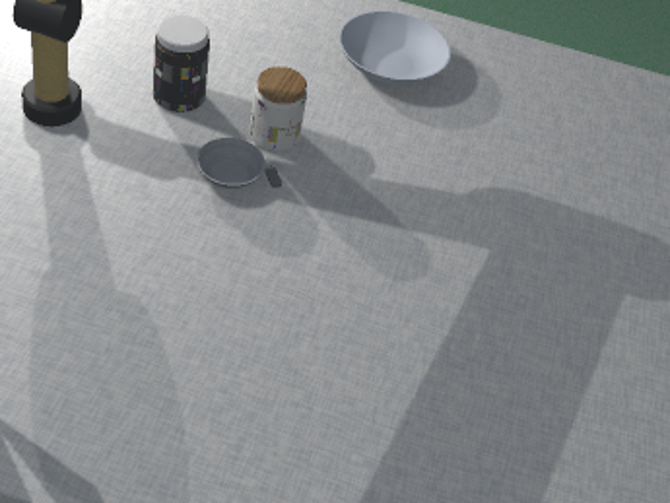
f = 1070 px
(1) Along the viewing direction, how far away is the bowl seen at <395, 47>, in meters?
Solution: around 1.76m
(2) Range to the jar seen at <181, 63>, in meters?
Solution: around 1.50m
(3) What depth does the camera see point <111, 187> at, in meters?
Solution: around 1.45m
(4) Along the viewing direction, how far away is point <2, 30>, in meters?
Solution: around 1.65m
